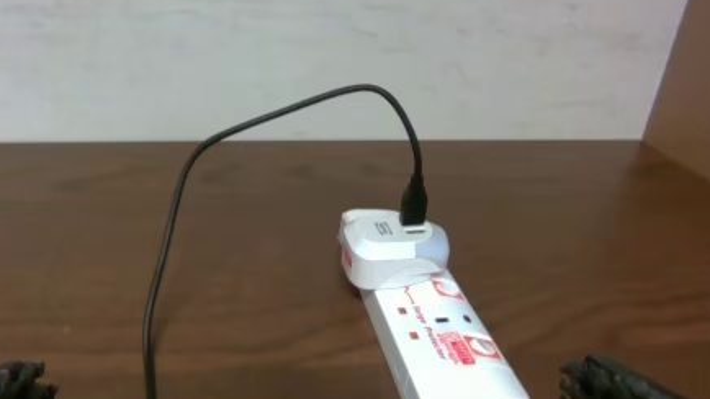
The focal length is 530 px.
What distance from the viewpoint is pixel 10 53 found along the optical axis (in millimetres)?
509

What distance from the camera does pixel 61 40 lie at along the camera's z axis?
51.5 cm

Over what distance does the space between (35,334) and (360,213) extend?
23.8 cm

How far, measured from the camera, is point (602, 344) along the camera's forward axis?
365 mm

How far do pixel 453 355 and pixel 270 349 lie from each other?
11.1 centimetres

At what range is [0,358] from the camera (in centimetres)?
29.3

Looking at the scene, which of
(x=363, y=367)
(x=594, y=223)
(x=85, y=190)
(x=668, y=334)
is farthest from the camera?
(x=594, y=223)

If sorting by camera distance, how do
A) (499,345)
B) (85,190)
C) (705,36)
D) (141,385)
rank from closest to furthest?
(141,385)
(499,345)
(85,190)
(705,36)

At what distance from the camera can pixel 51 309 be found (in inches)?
13.13

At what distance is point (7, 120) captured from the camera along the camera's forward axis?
1.762 ft

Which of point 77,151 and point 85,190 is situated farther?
point 77,151

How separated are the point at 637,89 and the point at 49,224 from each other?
689 mm

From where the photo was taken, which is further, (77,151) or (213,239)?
(77,151)

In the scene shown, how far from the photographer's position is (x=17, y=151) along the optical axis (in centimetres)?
53.1

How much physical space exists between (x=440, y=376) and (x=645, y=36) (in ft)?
1.84

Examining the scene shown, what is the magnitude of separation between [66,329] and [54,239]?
0.364ft

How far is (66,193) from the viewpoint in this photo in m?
0.47

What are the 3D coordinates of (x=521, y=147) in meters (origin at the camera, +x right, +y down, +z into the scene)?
(0.193, -0.060, 0.654)

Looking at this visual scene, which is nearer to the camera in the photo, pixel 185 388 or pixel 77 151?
pixel 185 388

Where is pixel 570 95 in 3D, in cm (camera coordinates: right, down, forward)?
(26.1, -12.7, 68.9)

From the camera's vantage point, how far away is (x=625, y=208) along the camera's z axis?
0.54 metres

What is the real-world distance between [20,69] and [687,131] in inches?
29.86

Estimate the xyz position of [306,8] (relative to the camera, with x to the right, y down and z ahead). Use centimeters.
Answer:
(-5.2, -20.0, 56.3)
